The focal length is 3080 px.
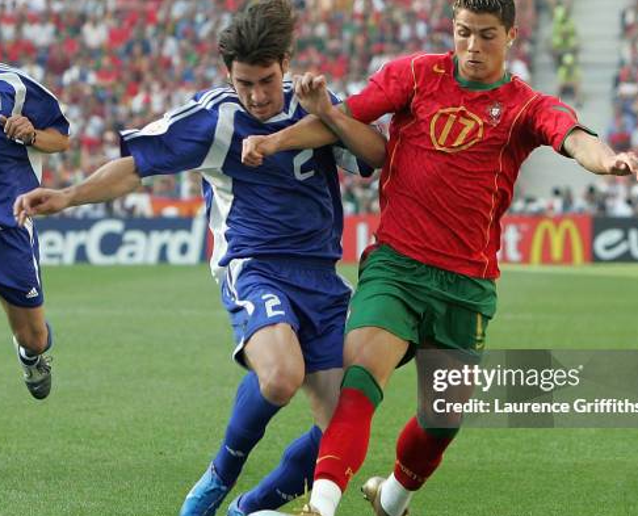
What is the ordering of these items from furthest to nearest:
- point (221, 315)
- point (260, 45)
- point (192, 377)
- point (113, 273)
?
1. point (113, 273)
2. point (221, 315)
3. point (192, 377)
4. point (260, 45)

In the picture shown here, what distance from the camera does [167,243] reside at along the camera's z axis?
59.6m

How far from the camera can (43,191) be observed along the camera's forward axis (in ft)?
38.5

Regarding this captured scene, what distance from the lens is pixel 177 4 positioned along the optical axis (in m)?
76.5

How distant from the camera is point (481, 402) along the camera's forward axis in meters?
13.0

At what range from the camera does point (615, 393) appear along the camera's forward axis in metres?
13.5

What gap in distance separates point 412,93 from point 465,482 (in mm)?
3613

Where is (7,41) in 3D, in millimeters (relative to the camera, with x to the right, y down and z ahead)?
(-7545, -5242, 74732)

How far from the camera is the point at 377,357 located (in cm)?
1170

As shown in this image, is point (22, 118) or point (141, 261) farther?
point (141, 261)

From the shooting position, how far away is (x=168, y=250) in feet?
196

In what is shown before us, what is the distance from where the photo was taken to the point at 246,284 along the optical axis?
12.3 metres

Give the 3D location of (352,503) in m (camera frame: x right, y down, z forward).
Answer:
(0.16, 1.15, 14.49)

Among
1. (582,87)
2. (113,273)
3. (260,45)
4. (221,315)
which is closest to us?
(260,45)

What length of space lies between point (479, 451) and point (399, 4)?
2266 inches

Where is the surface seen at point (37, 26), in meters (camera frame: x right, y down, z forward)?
(-6.84, -5.61, 75.04)

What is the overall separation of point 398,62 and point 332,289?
97cm

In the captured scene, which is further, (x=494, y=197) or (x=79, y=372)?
(x=79, y=372)

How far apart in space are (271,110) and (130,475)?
375 centimetres

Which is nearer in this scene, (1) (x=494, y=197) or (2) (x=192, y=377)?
(1) (x=494, y=197)

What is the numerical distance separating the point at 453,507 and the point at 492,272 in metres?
1.84

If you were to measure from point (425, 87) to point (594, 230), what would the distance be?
47801 mm

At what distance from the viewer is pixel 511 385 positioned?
1308 cm
